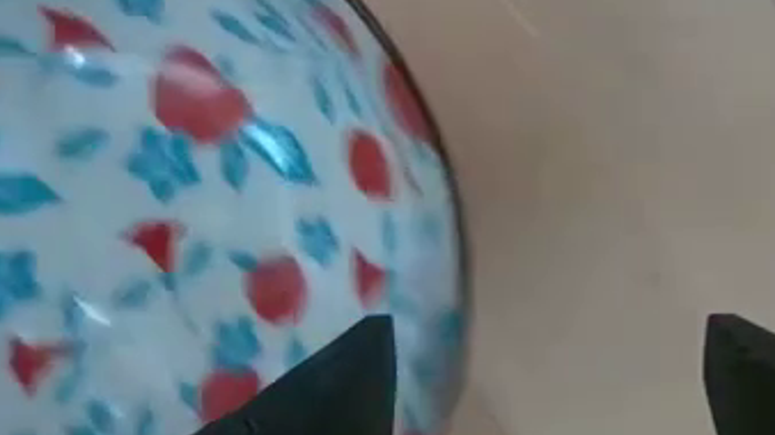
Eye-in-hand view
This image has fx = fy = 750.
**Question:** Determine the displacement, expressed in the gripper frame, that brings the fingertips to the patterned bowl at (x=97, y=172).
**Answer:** left: 83 millimeters, then up: 13 millimeters, then forward: 38 millimeters

